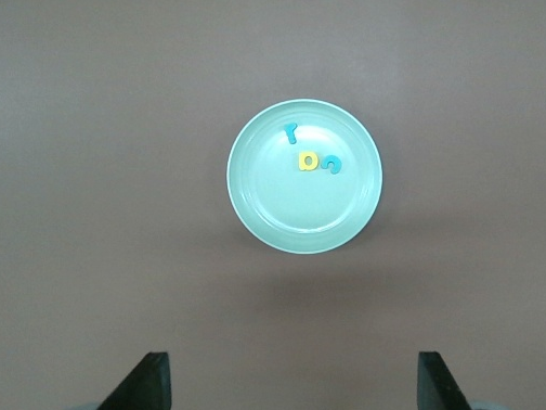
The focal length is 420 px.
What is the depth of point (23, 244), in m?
0.583
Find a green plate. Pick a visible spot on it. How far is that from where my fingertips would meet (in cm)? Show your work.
Where the fingertips would meet: at (295, 361), depth: about 16.4 cm
Green plate: at (298, 214), depth: about 56.1 cm
Ahead = object depth - fingertip depth = 56.1 - 16.4 = 39.7 cm
Right of the fingertips: about -2.1 cm
Down from the fingertips: about -4.6 cm
Distance = sqrt(ahead^2 + right^2 + down^2) = sqrt(39.7^2 + (-2.1)^2 + (-4.6)^2) = 40.0 cm
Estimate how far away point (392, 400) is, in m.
0.604
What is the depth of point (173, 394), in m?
0.610
